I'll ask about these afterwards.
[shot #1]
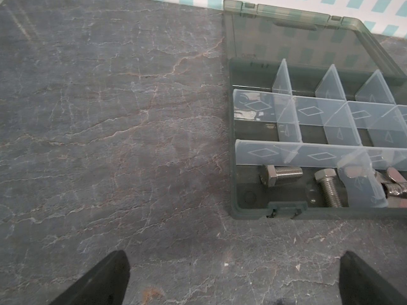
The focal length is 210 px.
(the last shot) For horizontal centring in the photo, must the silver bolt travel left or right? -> left
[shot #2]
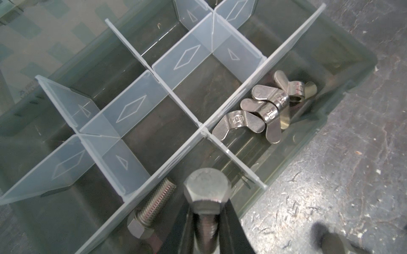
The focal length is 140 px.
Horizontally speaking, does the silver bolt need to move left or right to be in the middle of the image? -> right
